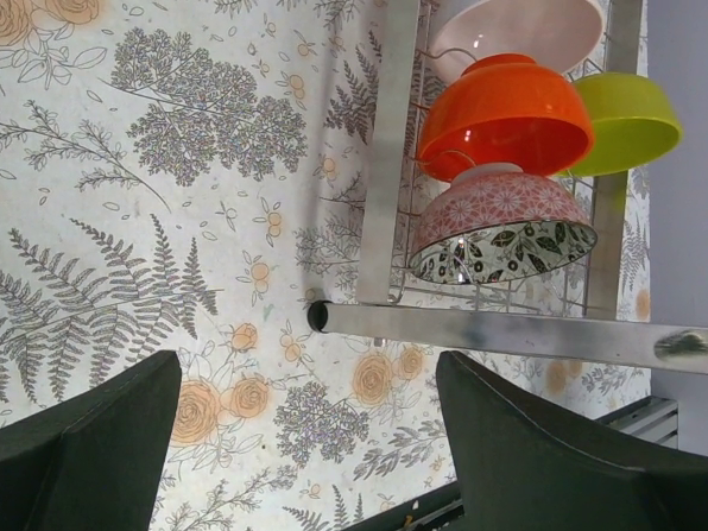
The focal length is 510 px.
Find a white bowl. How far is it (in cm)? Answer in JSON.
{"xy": [548, 30], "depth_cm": 32.2}
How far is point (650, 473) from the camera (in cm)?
5.6
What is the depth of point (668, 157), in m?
0.687
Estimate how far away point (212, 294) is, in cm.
31.7
